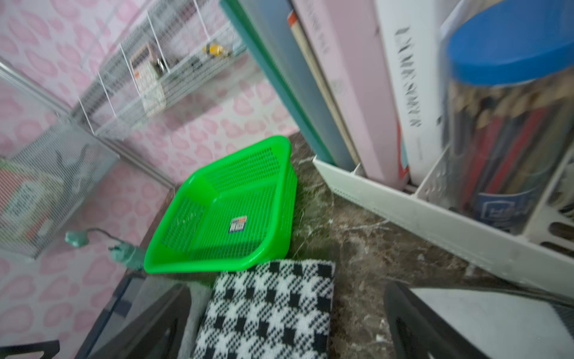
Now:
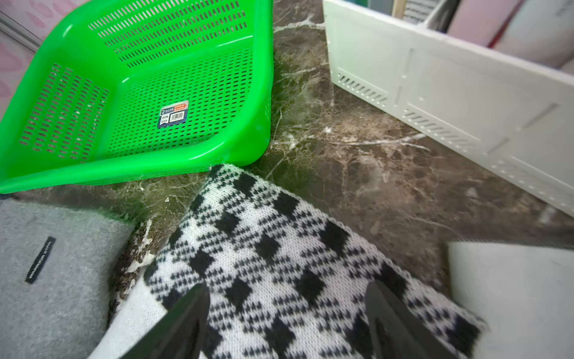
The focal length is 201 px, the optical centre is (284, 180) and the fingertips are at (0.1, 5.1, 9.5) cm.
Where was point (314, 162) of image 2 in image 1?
[323, 243]
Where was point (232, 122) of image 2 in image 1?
[265, 238]
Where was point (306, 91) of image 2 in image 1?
[317, 197]
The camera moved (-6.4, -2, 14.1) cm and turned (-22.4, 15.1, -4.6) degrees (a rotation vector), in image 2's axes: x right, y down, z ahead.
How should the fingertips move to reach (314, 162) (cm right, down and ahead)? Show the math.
Match in image 1: (323, 243)
Lens distortion: small
Corrected for the turn = (323, 243) rotated by (22.4, -15.1, 4.6) degrees = (267, 162)
Parallax in x = 267 - 314 = -47 px
Pixels from centre = 267 - 284 = -17 px
Depth = (focal length · move right - pixels from centre · move ahead) / parallax = (201 · (-6.4) - (-17) · 14.1) / (-47) = (-1286.4 - (-239.7)) / (-47) = -1046.7 / (-47) = 22.3 cm
Right of the camera = (x - centre x) · depth / focal length = (314 - 284) · 22.3 / 201 = 3.3 cm
Down from the camera = (y - centre y) · depth / focal length = (162 - 180) · 22.3 / 201 = -2.0 cm
From the fingertips = (right, down, depth) - fingertips = (3.3, -2.0, 22.3) - (0.1, 5.1, 9.5) = (3.2, -7.1, 12.8) cm
If I closed now, would that point be between the fingertips? no
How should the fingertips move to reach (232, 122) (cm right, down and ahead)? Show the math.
Match in image 1: (265, 238)
Lens distortion: small, but non-square pixels can throw off triangulation
Depth ≈ 14.7 cm
Right of the camera ≈ -3.8 cm
Down from the camera ≈ -4.0 cm
From the fingertips = (right, down, depth) - fingertips = (-3.8, -4.0, 14.7) - (0.1, 5.1, 9.5) = (-3.9, -9.1, 5.2) cm
If I closed now, would that point be between the fingertips? no
